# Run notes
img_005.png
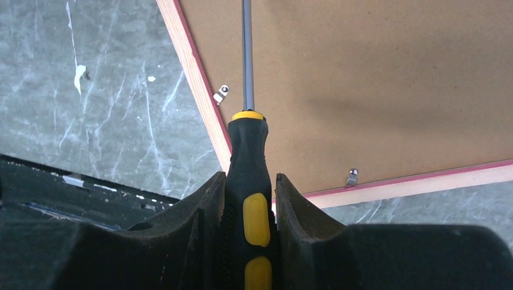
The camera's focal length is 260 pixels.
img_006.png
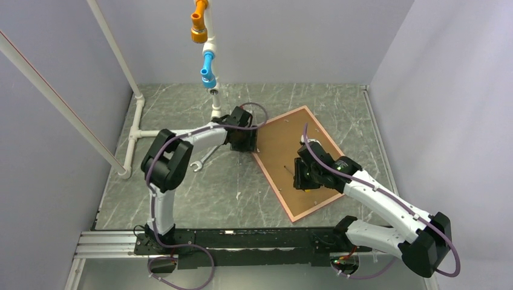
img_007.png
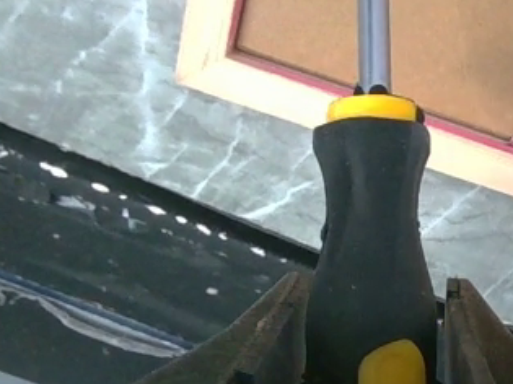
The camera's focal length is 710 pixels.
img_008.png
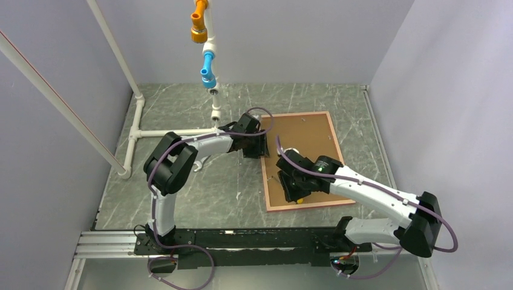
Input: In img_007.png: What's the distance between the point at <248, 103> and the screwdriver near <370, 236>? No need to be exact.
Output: 0.12 meters
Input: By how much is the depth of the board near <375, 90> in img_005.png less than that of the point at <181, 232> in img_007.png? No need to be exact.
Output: 0.08 meters
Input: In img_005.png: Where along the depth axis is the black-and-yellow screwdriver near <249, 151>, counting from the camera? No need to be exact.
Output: 0.13 meters
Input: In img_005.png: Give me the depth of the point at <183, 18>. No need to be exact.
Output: 0.22 meters
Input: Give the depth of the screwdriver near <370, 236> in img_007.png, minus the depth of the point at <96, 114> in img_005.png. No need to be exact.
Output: -0.16 meters
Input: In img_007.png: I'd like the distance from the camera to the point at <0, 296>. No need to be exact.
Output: 0.32 meters
